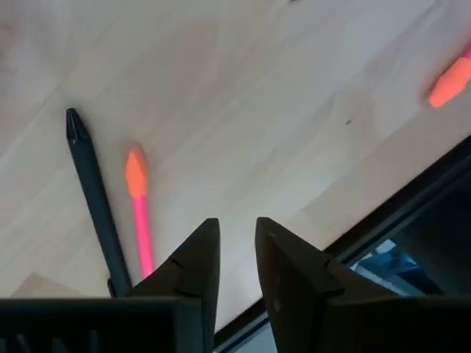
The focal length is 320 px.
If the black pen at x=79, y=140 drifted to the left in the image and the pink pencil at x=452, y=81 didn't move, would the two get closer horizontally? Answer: no
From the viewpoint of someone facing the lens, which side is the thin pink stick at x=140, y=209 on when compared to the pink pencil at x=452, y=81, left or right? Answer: right
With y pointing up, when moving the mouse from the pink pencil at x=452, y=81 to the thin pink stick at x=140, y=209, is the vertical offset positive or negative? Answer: negative
